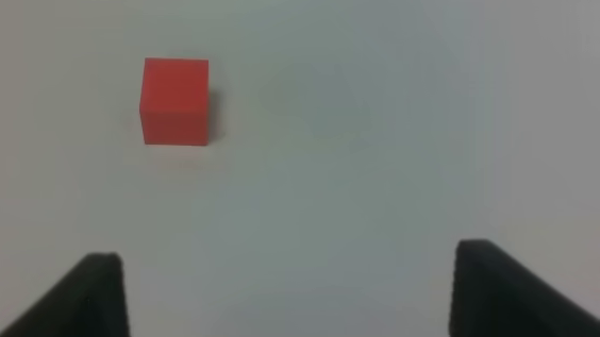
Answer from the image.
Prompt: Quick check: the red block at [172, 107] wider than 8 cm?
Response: No

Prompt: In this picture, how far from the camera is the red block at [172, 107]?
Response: 15.1 in

